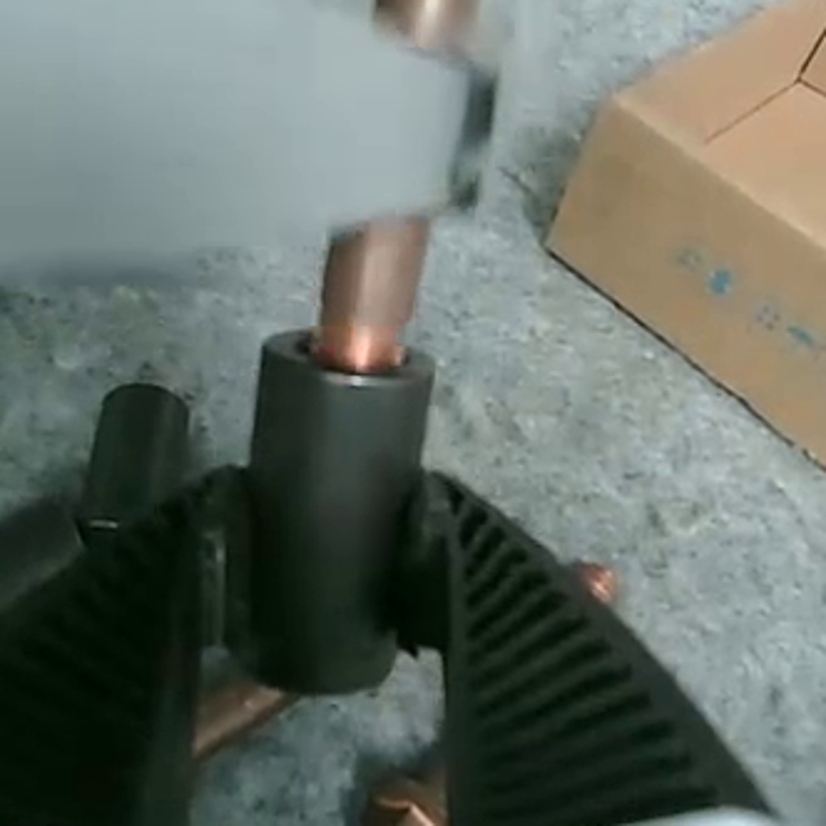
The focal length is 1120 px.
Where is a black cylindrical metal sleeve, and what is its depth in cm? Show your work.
Location: (337, 436)
Opposite edges: (303, 693), (346, 373)
Size in pixels = sqrt((346 - 303)**2 + (693 - 373)**2) = 323 px
Physical size ~ 3.5 cm
Distance from the camera = focal length * physical size / size in pixels = 1120 * 3.5 / 323 = 12.1 cm
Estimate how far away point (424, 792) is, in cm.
18.4
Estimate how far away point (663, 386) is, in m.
0.272
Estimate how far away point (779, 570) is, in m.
0.240
